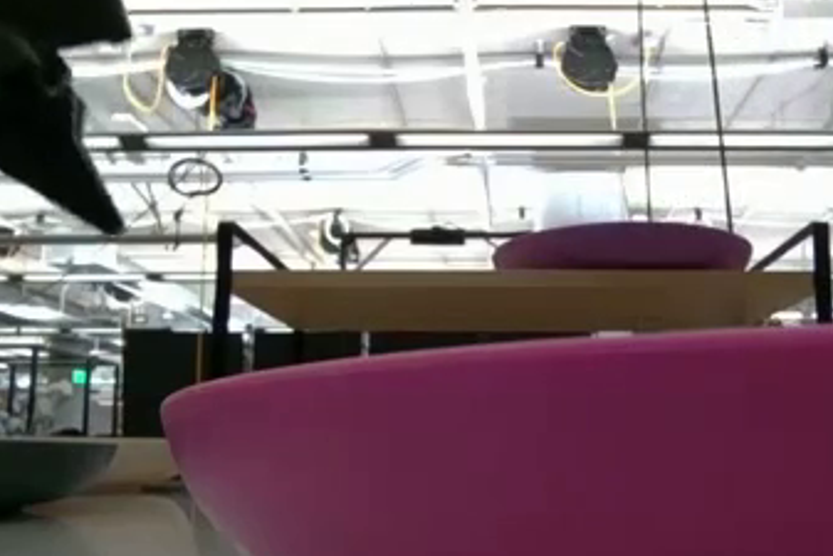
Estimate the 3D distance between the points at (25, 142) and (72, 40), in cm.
6.6
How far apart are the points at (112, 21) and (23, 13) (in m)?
0.04
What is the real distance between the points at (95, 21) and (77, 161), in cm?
7.4
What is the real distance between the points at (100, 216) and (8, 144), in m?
0.06
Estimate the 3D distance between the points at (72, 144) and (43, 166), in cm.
2.0
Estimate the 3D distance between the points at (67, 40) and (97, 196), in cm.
8.7
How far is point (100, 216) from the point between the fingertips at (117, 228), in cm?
1.3
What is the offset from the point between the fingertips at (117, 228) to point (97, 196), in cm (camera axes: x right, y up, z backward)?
-0.4, 1.5, 1.5
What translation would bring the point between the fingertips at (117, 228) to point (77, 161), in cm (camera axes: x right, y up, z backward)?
-0.9, 3.2, 2.6
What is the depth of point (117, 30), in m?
0.45
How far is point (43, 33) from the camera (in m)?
0.42
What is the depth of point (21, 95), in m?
0.41
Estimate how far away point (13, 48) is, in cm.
35.7
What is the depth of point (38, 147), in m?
0.43
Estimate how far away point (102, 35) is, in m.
0.45
